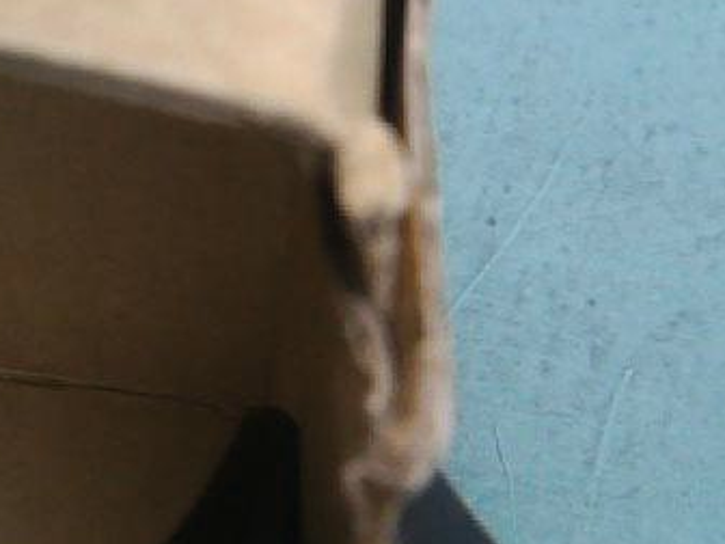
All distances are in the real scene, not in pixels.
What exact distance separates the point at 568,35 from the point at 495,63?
0.070 ft

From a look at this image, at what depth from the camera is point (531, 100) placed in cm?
27.7

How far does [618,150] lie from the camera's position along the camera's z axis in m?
0.276

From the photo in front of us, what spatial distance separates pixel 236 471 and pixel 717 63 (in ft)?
0.725

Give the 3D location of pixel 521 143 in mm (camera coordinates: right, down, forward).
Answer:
(41, -33, 274)

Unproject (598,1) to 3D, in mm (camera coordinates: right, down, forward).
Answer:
(63, -72, 284)

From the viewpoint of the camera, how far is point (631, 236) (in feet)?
0.889

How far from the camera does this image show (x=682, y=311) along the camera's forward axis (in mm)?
268

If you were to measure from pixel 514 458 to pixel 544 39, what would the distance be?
0.356 ft

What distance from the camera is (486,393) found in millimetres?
260

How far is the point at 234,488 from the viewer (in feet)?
0.325

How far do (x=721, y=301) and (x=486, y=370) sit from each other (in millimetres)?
61

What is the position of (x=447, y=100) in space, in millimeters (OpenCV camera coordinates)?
(22, -45, 276)

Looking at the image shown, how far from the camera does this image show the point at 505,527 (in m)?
0.254

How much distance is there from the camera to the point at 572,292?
267 mm

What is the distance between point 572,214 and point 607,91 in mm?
35

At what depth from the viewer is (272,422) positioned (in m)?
0.114
